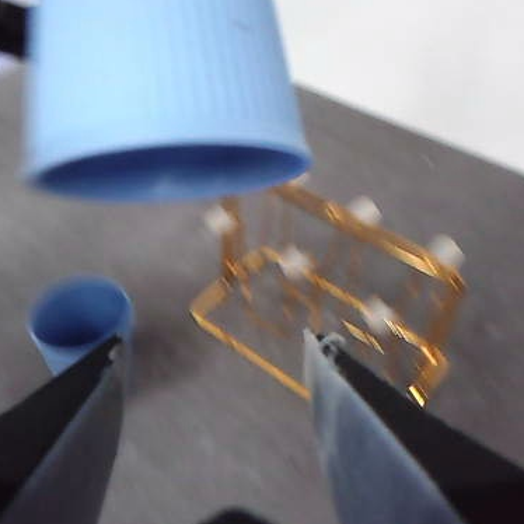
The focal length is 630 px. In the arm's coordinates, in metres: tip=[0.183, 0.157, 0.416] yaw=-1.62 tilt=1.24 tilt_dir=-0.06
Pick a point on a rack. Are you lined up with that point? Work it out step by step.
Rack: at (294, 261)
Going straight down, the gripper lands: below the image
Offset right in the image ~ 0.069 m
Offset up in the image ~ 0.294 m
Image right, in the arm's axes = (cos(yaw), sin(yaw)) = (cos(-1.62), sin(-1.62)) = (-0.049, -0.999)
Image up, in the arm's axes = (-sin(yaw), cos(yaw)) = (0.999, -0.049)
Move = offset right * image right + offset up * image up = 0.069 * (-0.049, -0.999) + 0.294 * (0.999, -0.049) = (0.290, -0.083) m
Target = tip + move = (0.183, 0.157) + (0.290, -0.083) = (0.473, 0.074) m
Length of the move = sqrt(0.290**2 + (-0.083)**2) = 0.302 m
Lined up (within 0.02 m)? 0.302 >= 0.02, so no
